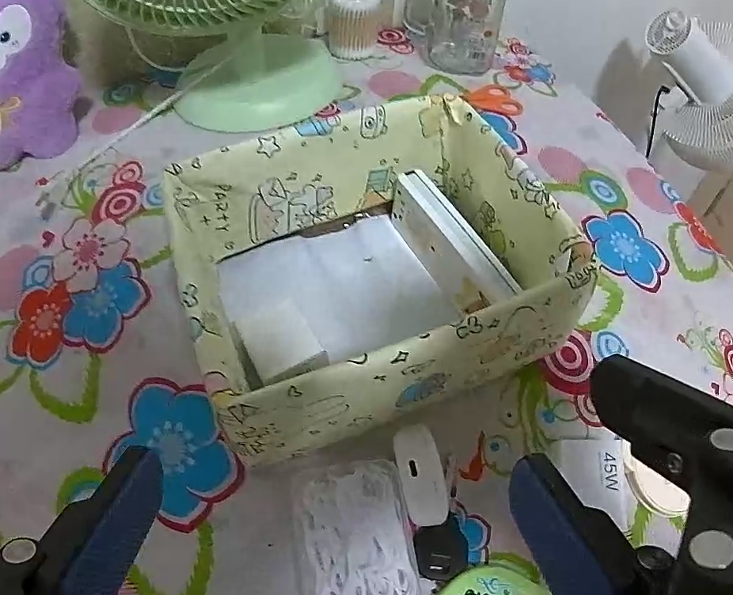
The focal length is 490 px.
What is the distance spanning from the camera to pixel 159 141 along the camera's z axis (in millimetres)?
413

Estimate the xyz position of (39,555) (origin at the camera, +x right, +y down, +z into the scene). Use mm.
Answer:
(-57, 46, 63)

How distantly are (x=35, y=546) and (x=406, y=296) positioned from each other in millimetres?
274

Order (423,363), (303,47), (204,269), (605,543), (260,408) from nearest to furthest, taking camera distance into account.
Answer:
(605,543), (260,408), (423,363), (204,269), (303,47)

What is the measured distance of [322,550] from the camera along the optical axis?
228 mm

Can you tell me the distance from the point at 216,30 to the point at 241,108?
98 millimetres

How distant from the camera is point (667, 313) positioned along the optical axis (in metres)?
0.34

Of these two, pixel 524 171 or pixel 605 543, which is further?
pixel 524 171

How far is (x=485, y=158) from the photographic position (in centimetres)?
28.7

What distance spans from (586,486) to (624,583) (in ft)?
0.65

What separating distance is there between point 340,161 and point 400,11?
1.245ft

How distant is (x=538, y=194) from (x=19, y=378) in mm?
356

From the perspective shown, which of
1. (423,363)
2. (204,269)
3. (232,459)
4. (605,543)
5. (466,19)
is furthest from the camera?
(466,19)

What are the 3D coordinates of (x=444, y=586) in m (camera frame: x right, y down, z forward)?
(0.044, 0.154, 0.226)

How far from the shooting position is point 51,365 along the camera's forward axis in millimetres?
282

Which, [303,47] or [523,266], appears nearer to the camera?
[523,266]

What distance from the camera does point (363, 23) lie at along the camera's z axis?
469 millimetres

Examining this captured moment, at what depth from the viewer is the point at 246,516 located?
0.796 feet

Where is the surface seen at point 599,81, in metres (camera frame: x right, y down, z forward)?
(0.443, -0.409, 0.777)

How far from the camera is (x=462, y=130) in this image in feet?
0.98

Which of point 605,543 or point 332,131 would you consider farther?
point 332,131

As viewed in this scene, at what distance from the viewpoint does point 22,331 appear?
294mm

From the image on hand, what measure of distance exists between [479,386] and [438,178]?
5.98 inches
